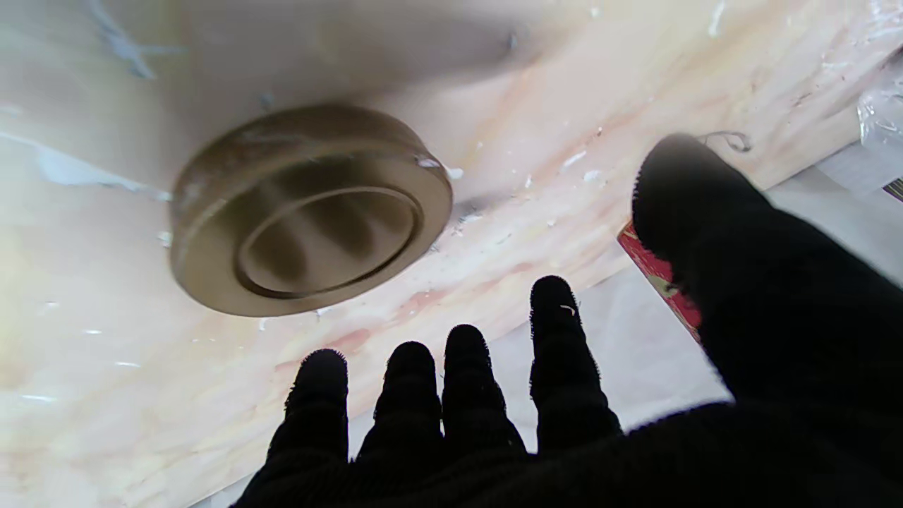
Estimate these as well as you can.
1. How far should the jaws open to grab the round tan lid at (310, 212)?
Roughly 8.0 centimetres
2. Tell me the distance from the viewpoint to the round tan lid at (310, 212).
Roughly 11.3 centimetres
